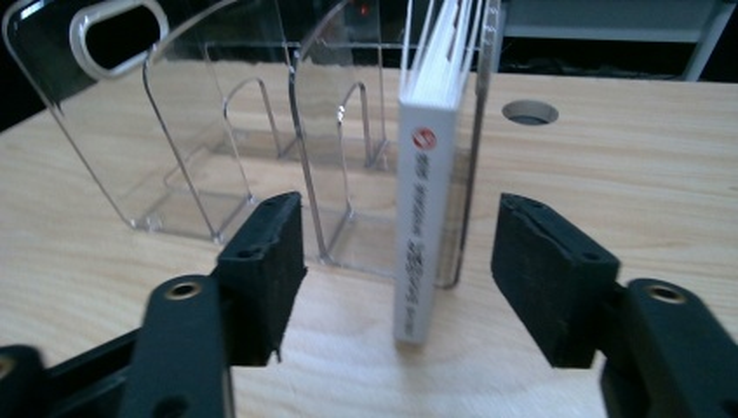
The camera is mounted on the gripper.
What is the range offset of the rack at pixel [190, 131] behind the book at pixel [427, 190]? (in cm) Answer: 9.1 cm.
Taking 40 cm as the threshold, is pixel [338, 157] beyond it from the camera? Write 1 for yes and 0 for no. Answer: 0
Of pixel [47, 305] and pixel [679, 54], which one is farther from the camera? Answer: Pixel [679, 54].
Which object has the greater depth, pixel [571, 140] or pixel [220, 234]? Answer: Pixel [571, 140].
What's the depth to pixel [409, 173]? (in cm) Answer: 12.1 cm.
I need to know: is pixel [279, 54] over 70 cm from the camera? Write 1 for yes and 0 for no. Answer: 0
